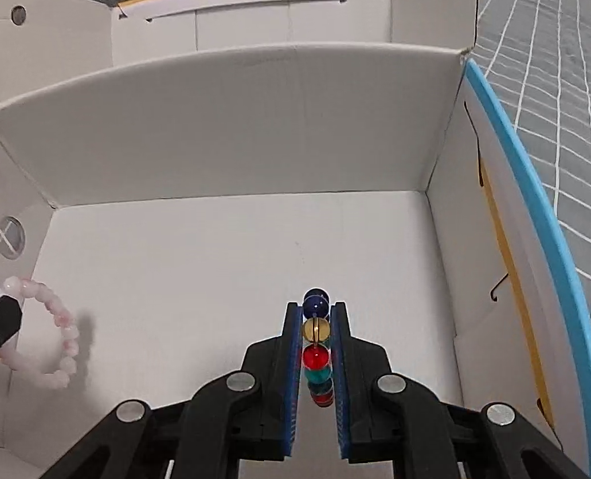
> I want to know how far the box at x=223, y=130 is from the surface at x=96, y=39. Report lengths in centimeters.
Roughly 27.2 centimeters
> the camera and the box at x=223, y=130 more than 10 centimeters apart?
Yep
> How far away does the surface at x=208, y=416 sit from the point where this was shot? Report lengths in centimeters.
Roughly 6.4 centimeters
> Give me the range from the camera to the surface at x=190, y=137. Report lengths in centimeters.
Roughly 20.9 centimeters
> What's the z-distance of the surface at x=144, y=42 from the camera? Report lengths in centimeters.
Roughly 34.9 centimeters
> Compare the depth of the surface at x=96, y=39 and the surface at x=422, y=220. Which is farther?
The surface at x=96, y=39
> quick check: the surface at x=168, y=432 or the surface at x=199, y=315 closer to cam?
The surface at x=168, y=432
